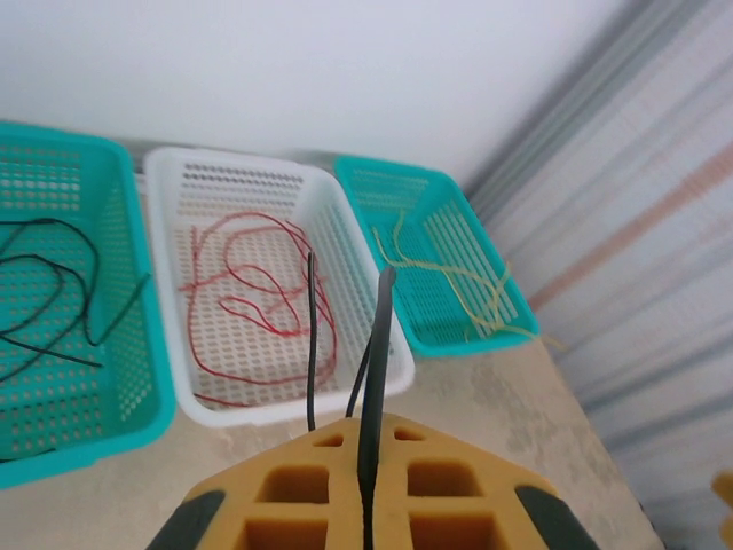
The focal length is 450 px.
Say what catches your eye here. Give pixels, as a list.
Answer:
- black cable (313,344)

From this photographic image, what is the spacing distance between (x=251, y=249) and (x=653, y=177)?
2.225ft

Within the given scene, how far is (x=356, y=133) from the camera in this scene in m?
0.80

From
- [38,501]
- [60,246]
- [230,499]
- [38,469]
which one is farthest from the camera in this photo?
[60,246]

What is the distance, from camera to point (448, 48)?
2.355ft

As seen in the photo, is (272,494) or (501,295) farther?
(501,295)

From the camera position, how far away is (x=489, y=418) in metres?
0.67

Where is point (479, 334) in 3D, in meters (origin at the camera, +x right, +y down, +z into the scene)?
(0.193, 0.102, 0.733)

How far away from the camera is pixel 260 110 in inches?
27.17

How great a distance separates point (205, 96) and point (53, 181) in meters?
0.24

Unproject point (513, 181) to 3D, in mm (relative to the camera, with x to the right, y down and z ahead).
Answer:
(332, -198, 974)

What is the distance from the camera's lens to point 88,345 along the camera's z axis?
46.2 centimetres

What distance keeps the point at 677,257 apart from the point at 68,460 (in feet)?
2.80

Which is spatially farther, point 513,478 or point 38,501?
point 38,501

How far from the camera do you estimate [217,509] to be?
2.35 inches

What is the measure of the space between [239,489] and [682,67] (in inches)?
36.15

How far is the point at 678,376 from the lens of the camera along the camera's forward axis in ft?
2.39

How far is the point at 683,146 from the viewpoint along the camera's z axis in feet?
2.35
